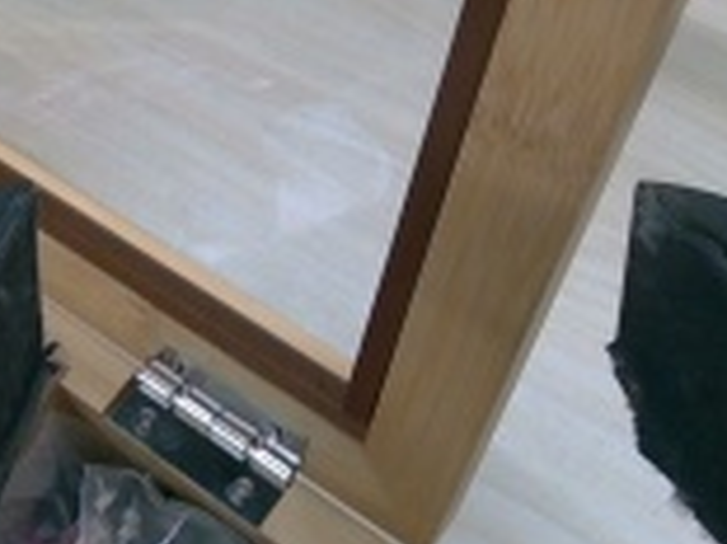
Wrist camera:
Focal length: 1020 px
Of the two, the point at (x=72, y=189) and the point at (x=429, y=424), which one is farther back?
Looks like the point at (x=72, y=189).

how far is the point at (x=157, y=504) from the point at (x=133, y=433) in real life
~1.5 cm

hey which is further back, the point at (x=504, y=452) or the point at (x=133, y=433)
the point at (x=504, y=452)

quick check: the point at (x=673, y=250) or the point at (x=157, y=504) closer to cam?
I'd say the point at (x=673, y=250).

